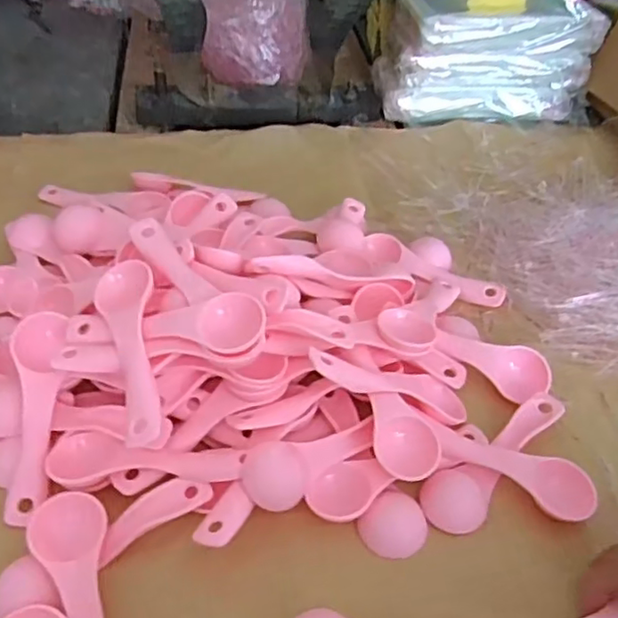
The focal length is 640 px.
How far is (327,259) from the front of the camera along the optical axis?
451 mm

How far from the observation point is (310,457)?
1.149ft

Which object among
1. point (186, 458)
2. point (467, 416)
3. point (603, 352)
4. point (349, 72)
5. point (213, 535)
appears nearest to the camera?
point (213, 535)

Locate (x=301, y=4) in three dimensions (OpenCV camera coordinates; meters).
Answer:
(-0.008, -0.317, 0.665)

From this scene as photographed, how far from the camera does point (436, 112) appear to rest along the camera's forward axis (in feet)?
2.142

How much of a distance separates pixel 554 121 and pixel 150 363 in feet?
1.718

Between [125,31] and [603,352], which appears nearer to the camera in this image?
[603,352]

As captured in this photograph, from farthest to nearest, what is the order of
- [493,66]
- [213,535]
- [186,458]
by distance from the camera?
[493,66], [186,458], [213,535]

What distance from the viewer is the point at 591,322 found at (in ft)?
1.432

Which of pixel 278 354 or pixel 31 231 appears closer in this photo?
pixel 278 354

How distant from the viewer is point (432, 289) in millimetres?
452

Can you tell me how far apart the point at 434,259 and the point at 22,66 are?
20.41 inches

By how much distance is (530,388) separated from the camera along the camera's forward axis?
0.400 m

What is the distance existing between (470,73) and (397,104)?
7.9 centimetres

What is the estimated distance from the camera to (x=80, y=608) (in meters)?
0.293

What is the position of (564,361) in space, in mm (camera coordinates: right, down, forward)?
(169, 35, 425)

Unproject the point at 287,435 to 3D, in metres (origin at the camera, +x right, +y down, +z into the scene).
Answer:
(-0.012, 0.070, 0.356)

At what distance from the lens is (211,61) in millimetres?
675

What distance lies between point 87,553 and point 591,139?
58.7 centimetres

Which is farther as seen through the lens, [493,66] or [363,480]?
[493,66]

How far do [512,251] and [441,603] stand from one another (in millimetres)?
265

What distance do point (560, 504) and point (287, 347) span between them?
171 millimetres

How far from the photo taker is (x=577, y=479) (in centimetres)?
35.2
